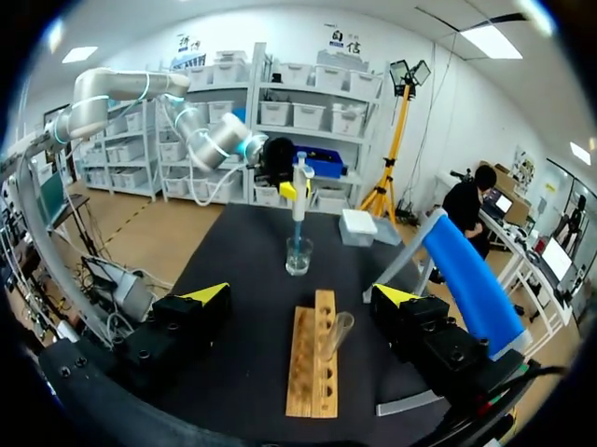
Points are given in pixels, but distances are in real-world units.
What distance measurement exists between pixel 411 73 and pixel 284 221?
5.090ft

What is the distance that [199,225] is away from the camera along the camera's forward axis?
1.805m

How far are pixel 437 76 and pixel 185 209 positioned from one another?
3.558 metres

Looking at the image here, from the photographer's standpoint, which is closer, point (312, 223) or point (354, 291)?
point (354, 291)

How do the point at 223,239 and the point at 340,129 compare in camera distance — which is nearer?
the point at 223,239

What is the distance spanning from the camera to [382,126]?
2.021 meters

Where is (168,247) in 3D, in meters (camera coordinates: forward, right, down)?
(1.479, -1.219, 0.272)

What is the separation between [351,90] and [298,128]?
0.608 m

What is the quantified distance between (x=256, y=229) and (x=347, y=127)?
1.423m

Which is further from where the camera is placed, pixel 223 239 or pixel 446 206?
pixel 446 206

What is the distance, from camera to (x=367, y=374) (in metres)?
0.272

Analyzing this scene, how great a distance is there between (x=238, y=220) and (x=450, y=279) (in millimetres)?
641

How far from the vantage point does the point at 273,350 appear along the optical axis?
0.311 metres

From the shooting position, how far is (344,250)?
23.51 inches

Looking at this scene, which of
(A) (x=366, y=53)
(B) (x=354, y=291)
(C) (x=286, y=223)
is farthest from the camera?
(A) (x=366, y=53)

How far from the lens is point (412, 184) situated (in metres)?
2.371

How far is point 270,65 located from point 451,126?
7.949 ft

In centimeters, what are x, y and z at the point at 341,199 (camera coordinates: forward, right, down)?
(222.0, 45.1, -20.2)

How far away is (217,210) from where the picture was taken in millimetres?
2076

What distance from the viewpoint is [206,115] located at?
1.662 m

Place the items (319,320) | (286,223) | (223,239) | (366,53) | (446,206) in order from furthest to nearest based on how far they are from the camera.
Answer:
1. (366,53)
2. (446,206)
3. (286,223)
4. (223,239)
5. (319,320)

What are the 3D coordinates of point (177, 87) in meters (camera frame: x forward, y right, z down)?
(0.496, -0.459, -0.480)

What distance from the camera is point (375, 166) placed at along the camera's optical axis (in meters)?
2.276
